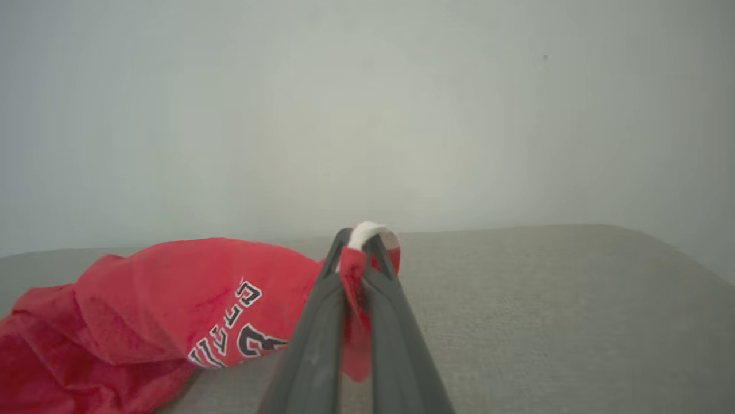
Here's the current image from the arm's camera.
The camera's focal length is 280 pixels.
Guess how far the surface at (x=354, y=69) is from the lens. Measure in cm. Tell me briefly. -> Roughly 43.0 centimetres from the viewpoint.
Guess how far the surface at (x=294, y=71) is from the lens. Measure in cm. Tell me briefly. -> Roughly 43.7 centimetres from the viewpoint.
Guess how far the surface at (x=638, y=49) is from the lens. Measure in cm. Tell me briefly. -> Roughly 38.6 centimetres from the viewpoint.
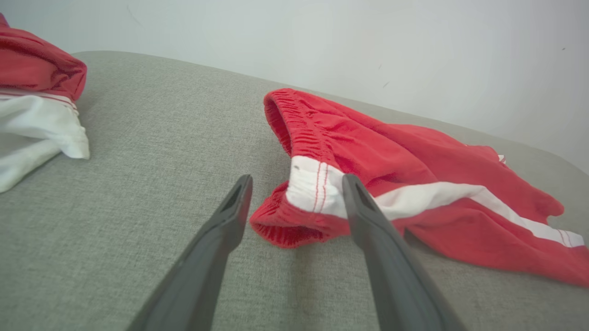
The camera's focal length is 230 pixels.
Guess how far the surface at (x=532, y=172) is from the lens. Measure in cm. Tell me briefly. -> Roughly 32.8 centimetres from the viewpoint.
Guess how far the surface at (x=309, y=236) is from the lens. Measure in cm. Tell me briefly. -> Roughly 13.7 centimetres from the viewpoint.
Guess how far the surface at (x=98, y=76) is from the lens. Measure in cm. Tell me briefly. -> Roughly 25.7 centimetres from the viewpoint.
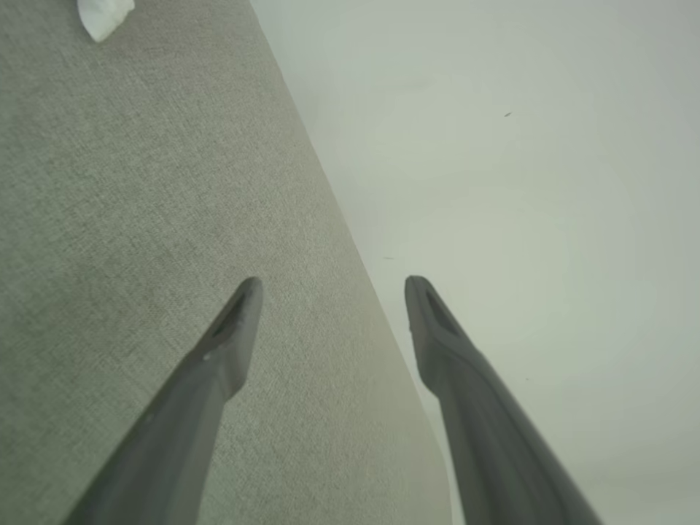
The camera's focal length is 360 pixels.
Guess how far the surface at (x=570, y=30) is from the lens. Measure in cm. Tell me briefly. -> Roughly 48.8 centimetres from the viewpoint.
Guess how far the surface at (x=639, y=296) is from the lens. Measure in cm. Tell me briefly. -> Roughly 68.3 centimetres from the viewpoint.
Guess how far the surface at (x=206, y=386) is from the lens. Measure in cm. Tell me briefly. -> Roughly 7.1 centimetres from the viewpoint.
